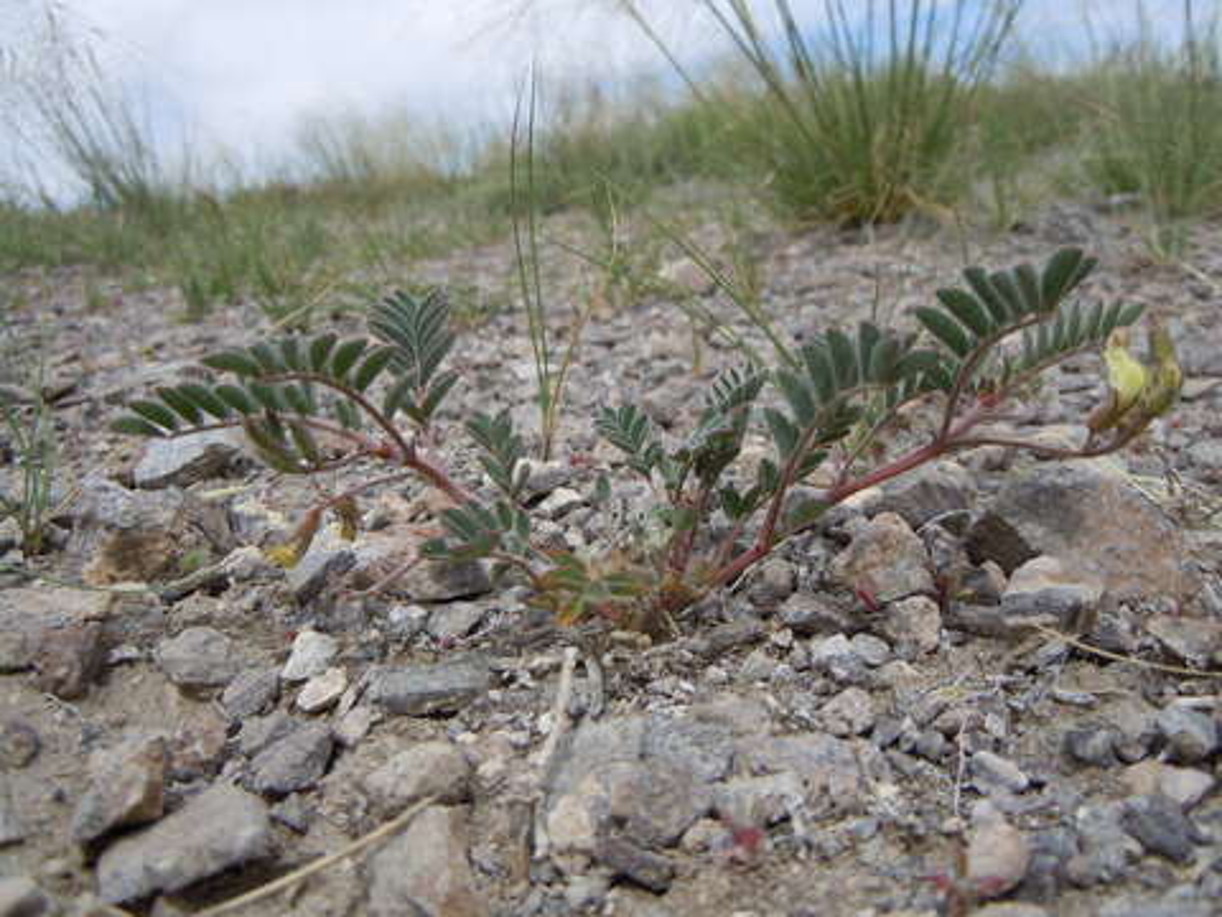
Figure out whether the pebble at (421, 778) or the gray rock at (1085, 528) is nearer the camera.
pebble

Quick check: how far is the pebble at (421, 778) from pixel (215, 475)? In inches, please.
6.4

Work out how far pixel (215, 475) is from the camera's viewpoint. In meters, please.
0.369

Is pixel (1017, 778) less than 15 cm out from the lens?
no

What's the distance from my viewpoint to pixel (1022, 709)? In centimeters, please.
24.6

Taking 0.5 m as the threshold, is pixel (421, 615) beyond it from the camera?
no

